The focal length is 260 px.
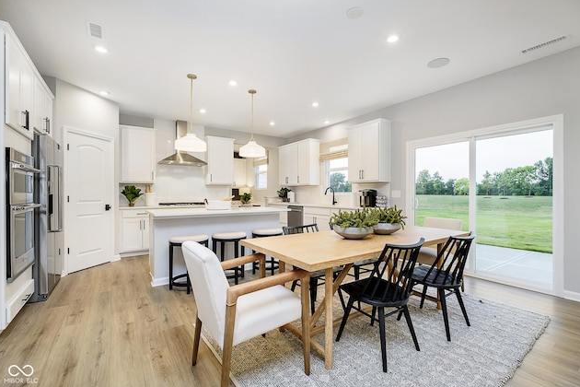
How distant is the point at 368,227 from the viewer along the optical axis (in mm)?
2298

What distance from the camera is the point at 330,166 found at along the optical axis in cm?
627

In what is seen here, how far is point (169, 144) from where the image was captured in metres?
5.70

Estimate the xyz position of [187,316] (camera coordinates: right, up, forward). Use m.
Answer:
(-0.98, -1.18, 2.52)

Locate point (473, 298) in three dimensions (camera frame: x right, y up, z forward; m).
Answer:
(2.05, -1.17, 2.94)

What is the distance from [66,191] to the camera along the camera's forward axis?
3798 millimetres

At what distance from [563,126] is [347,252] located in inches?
123

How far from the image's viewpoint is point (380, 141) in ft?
15.1

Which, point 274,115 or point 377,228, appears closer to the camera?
point 377,228

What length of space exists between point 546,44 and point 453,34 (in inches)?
44.8

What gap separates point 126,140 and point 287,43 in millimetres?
3815

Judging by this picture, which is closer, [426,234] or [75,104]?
[426,234]

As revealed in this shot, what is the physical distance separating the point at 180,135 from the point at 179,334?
444 cm

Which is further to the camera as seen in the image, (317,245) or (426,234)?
(426,234)

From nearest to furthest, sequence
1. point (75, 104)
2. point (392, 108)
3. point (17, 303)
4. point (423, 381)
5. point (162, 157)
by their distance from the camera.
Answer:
1. point (423, 381)
2. point (17, 303)
3. point (75, 104)
4. point (392, 108)
5. point (162, 157)

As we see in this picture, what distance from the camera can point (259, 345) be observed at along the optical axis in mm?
2020

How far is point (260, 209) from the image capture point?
395 centimetres

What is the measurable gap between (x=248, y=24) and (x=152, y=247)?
112 inches

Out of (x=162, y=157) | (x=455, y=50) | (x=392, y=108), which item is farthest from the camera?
(x=162, y=157)

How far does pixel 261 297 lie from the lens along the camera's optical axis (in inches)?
70.2

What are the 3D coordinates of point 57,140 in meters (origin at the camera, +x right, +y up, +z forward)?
(-3.27, 0.74, 3.71)

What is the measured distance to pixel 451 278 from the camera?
225cm

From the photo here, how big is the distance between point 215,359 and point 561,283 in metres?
3.77
